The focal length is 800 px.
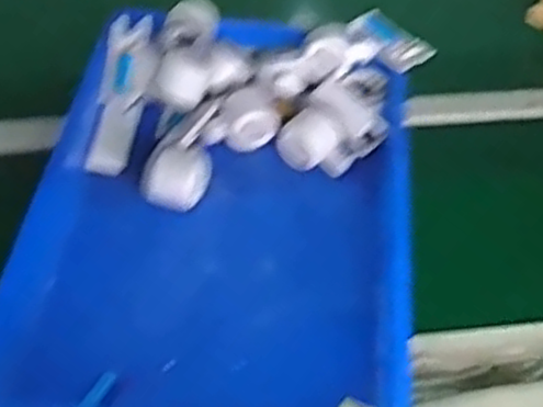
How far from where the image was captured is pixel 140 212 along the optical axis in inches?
33.44

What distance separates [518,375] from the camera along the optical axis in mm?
749

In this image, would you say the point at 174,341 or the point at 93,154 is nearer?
the point at 174,341

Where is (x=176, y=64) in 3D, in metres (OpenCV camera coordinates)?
(-0.112, -0.164, 0.938)

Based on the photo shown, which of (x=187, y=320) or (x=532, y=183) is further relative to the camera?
(x=532, y=183)

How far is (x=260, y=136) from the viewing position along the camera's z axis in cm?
92.4

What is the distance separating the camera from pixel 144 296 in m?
0.779

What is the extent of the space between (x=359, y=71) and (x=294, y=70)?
0.260 ft

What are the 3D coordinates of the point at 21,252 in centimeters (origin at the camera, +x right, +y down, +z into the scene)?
(-23.0, 4.5, 74.4)

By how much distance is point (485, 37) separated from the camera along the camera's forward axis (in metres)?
1.111

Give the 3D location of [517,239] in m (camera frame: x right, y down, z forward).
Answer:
(0.262, 0.039, 0.844)

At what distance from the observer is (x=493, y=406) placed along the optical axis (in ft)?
2.351

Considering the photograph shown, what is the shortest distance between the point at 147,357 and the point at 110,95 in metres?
0.333

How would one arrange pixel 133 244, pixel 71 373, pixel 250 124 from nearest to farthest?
1. pixel 71 373
2. pixel 133 244
3. pixel 250 124

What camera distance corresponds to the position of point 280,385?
2.394ft

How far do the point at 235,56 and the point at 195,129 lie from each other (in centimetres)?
11.7

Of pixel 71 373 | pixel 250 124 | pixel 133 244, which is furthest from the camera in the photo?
pixel 250 124

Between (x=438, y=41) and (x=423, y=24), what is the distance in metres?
0.033

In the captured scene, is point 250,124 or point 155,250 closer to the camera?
point 155,250

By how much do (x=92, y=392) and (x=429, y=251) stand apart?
0.358m

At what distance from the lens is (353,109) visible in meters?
0.919

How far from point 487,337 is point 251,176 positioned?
31.2 cm

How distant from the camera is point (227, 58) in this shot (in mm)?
957
